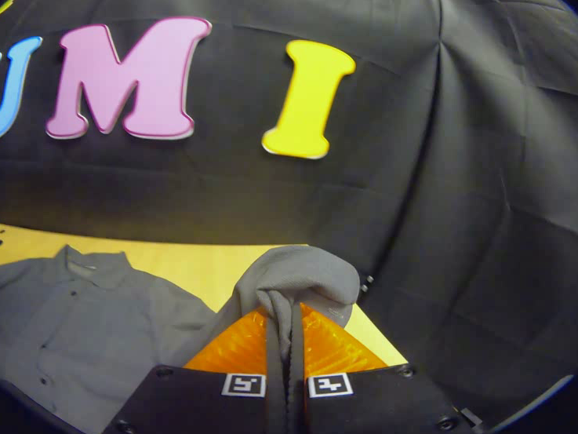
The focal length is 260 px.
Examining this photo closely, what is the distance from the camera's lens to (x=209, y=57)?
1.262ft

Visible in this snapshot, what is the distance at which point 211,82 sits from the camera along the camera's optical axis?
41.6 centimetres

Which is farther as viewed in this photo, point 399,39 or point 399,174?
point 399,174

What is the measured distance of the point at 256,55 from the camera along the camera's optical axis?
40.8cm

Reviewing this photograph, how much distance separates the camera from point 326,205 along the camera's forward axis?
676mm

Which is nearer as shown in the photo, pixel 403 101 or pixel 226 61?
pixel 226 61

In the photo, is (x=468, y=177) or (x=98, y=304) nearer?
(x=98, y=304)

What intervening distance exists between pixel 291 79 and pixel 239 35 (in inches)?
6.19

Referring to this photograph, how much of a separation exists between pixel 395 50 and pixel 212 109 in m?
0.493

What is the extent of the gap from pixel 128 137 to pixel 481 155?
826mm

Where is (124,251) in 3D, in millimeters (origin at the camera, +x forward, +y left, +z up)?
(553, 427, -111)

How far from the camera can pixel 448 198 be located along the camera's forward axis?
22.21 inches

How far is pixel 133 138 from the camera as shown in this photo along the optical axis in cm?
43.5

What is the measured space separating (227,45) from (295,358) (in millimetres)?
550

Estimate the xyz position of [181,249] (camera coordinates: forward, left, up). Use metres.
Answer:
(0.624, 0.284, -0.101)

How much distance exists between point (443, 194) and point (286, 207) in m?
0.426

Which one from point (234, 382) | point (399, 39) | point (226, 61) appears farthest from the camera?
point (399, 39)

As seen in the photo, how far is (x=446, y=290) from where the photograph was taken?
54.0cm

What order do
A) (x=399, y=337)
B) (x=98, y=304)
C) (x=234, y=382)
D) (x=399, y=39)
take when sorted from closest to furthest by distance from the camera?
(x=234, y=382)
(x=98, y=304)
(x=399, y=39)
(x=399, y=337)

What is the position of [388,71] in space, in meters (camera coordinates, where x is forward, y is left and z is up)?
(0.499, -0.256, 0.407)

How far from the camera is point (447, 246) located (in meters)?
0.559

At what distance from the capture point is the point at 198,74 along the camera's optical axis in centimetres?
39.9

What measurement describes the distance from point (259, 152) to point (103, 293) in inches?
19.28
